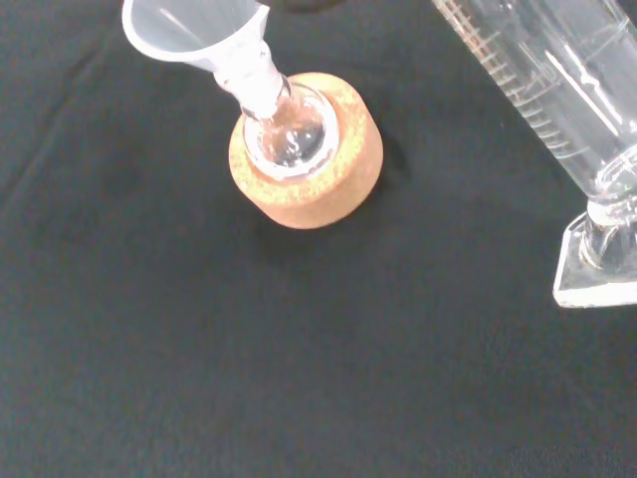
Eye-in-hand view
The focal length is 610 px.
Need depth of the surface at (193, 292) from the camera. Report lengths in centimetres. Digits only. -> 34.5
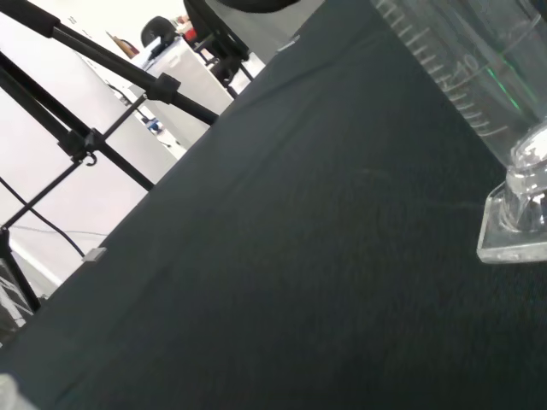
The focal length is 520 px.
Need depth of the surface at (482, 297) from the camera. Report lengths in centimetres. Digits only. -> 18.2
